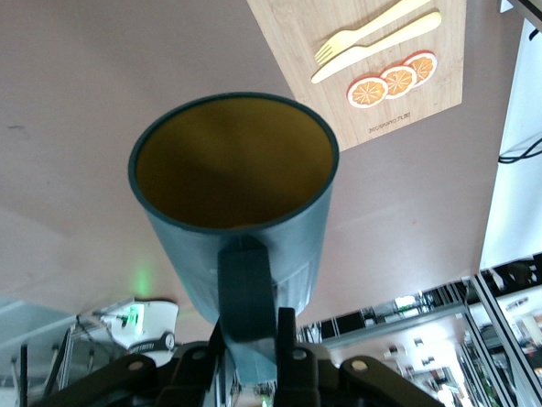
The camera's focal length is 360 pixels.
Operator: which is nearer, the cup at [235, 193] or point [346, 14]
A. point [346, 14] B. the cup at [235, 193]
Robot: B. the cup at [235, 193]
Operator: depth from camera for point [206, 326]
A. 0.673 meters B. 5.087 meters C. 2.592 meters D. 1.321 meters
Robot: D. 1.321 meters
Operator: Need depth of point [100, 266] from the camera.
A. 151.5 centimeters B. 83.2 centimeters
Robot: B. 83.2 centimeters
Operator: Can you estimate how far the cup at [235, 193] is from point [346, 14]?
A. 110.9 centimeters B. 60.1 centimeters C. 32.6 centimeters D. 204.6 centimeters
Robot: C. 32.6 centimeters
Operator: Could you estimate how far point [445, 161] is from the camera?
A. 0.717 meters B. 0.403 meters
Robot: A. 0.717 meters
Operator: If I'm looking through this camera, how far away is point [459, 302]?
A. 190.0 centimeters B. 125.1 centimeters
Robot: A. 190.0 centimeters
